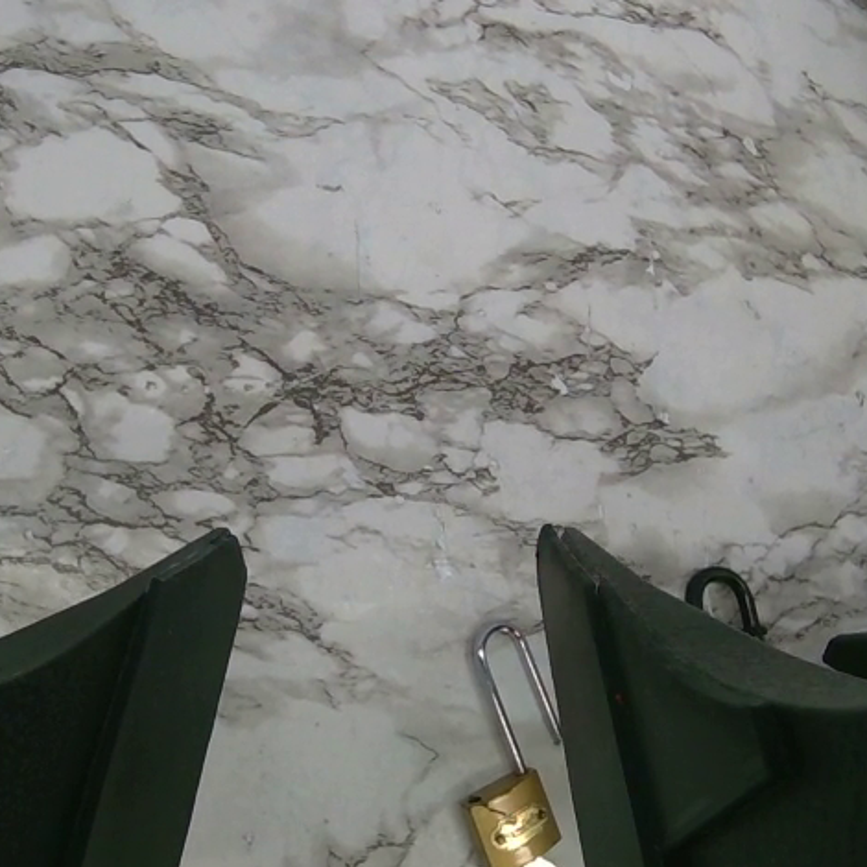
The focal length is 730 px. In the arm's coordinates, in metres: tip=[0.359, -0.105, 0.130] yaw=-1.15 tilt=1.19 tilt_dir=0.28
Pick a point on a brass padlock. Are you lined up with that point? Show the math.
Brass padlock: at (513, 821)
Going straight down, the gripper lands at: (286, 595)
Offset right in the image ≈ 0.081 m
Offset up in the image ≈ -0.076 m
Image right, in the arm's axes = (cos(yaw), sin(yaw)) = (cos(-1.15), sin(-1.15)) = (0.408, -0.913)
Image up, in the arm's axes = (-sin(yaw), cos(yaw)) = (0.913, 0.408)
Move = offset right * image right + offset up * image up = 0.081 * (0.408, -0.913) + (-0.076) * (0.913, 0.408) = (-0.036, -0.105) m
Goal = tip + move = (0.359, -0.105) + (-0.036, -0.105) = (0.323, -0.210) m
Length of the move = sqrt((-0.036)^2 + (-0.105)^2) = 0.111 m
Lined up (within 0.02 m)? 0.111 >= 0.02, so no
